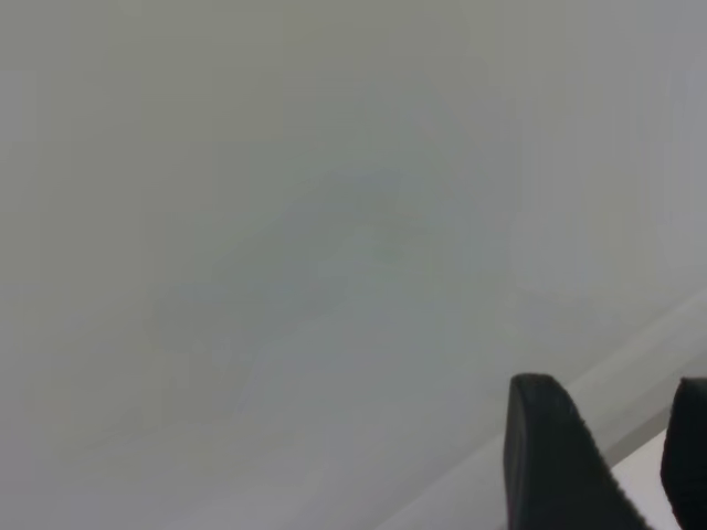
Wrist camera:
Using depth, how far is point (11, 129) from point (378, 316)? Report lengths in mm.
231mm
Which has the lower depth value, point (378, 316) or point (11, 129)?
point (11, 129)
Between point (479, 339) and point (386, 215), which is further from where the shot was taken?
point (479, 339)
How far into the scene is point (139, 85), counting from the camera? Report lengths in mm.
296mm
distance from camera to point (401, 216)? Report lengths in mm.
398mm
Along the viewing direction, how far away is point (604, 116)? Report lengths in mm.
436mm
